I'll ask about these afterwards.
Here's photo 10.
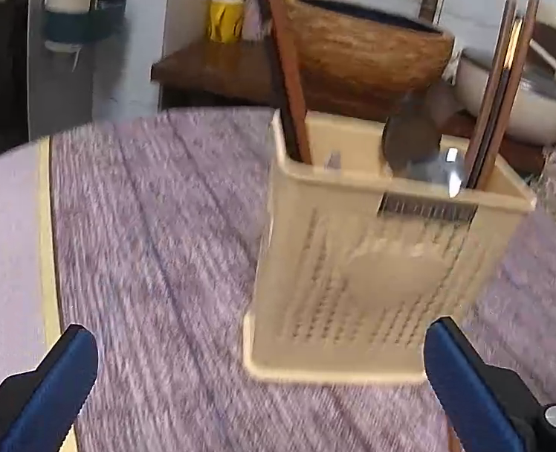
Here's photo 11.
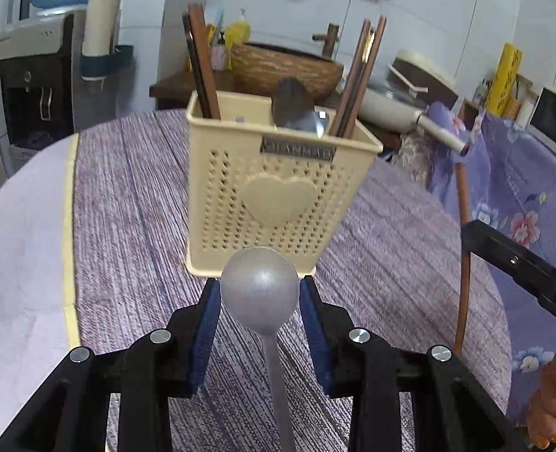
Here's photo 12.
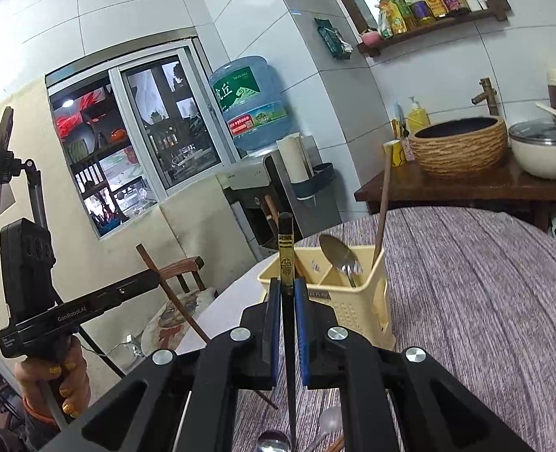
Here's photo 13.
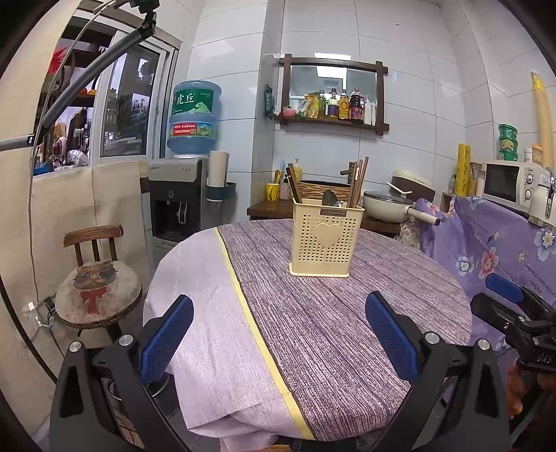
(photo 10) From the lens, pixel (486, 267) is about 23.9 cm away.
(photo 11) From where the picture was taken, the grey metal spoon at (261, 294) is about 11.6 cm away.
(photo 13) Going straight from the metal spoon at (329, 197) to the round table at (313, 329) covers 27.7 cm.
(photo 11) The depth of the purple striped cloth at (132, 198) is 30.8 cm.
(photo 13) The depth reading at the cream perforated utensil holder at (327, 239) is 41.8 cm.
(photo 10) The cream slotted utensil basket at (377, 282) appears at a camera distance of 23.7 cm.
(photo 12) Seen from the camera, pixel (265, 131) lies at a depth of 94.2 cm.
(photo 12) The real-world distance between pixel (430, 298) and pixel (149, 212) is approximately 101.1 cm.
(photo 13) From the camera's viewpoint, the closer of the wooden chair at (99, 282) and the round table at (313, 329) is the round table.
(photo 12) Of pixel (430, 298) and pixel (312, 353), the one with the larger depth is pixel (430, 298).
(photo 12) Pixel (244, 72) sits 83.2 cm from the camera.
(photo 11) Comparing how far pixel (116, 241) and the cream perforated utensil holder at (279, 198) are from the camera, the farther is pixel (116, 241).
